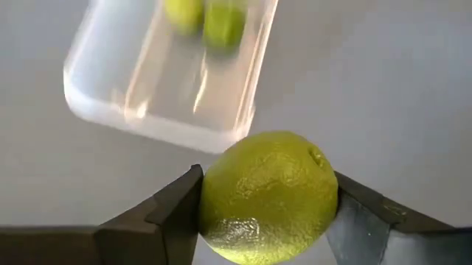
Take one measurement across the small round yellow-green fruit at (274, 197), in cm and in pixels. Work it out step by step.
Actual span ≈ 4.7 cm
Edge pixels: (201, 197), (337, 197)
Span in the image = 337 − 201 = 136 px
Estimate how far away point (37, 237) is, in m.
0.04
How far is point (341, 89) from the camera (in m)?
0.28
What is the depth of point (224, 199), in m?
0.08
